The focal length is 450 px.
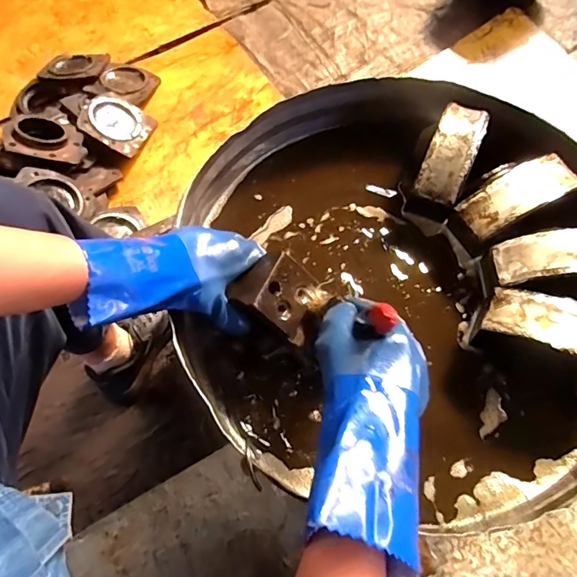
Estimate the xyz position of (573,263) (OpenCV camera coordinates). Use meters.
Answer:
(0.337, -0.029, 0.529)

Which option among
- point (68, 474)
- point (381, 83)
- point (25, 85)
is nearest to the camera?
point (381, 83)

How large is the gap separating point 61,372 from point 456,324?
781 millimetres

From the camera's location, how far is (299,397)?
55.1 centimetres

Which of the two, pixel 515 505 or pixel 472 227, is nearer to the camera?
pixel 515 505

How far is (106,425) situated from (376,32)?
126.9 cm

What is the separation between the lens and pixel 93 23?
1.414 metres

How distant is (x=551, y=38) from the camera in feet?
4.235

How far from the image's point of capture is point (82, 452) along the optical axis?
32.89 inches

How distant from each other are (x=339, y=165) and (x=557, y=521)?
2.244ft

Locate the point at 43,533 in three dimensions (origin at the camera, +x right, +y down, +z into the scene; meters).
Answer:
(-0.186, 0.186, 0.340)

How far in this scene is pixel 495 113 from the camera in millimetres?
625

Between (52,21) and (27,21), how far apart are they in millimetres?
125

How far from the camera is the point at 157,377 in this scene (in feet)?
2.893

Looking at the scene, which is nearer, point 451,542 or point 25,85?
point 451,542

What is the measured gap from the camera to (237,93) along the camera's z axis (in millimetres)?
1258

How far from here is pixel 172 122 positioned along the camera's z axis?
3.895 feet

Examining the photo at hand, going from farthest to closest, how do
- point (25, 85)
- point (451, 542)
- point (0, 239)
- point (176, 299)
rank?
1. point (25, 85)
2. point (451, 542)
3. point (176, 299)
4. point (0, 239)

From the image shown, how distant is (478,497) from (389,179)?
0.443 m

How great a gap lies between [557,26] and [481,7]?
0.749ft

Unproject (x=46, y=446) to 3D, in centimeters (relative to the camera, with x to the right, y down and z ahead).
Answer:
(-46.3, 30.3, 85.9)

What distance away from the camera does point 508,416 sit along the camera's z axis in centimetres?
53.9
